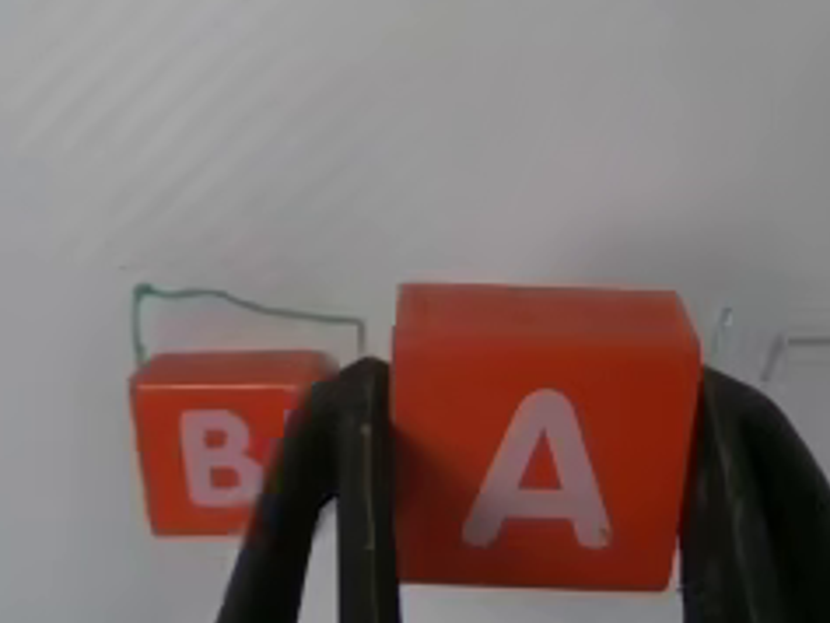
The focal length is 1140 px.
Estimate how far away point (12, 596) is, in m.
0.22
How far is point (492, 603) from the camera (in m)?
0.21
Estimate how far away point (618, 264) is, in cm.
18.7
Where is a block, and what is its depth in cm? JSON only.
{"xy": [541, 376], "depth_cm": 10.9}
